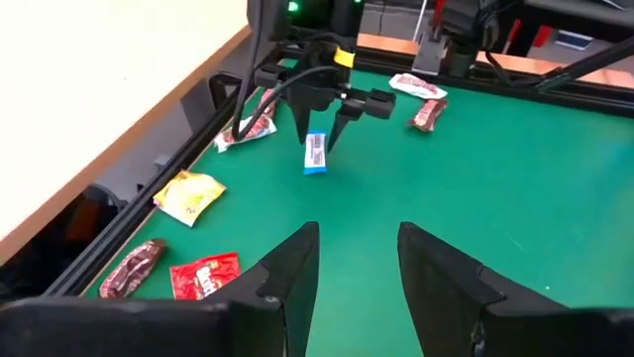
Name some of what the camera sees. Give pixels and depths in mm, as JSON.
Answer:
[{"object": "blue-white candy", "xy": [316, 152], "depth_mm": 482}]

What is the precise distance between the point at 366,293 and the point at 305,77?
243 mm

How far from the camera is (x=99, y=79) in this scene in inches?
24.11

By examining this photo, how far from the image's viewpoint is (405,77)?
1.998ft

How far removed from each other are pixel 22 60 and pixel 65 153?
373mm

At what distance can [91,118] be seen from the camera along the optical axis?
529 millimetres

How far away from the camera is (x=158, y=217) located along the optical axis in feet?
1.353

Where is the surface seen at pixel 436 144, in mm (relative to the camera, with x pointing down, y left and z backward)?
(-59, -184, -505)

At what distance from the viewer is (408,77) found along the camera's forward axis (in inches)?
23.89

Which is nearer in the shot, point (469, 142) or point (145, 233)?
point (145, 233)

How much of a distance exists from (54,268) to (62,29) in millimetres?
567

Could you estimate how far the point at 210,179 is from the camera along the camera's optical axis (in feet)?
1.455

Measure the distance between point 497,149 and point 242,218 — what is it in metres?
0.399

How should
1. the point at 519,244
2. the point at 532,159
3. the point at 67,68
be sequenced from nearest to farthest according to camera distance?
1. the point at 519,244
2. the point at 532,159
3. the point at 67,68

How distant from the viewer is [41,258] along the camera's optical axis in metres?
0.721

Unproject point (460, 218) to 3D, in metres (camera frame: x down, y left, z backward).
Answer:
(0.048, -0.180, -0.410)

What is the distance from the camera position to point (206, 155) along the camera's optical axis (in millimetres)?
490

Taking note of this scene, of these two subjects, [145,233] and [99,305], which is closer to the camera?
[99,305]
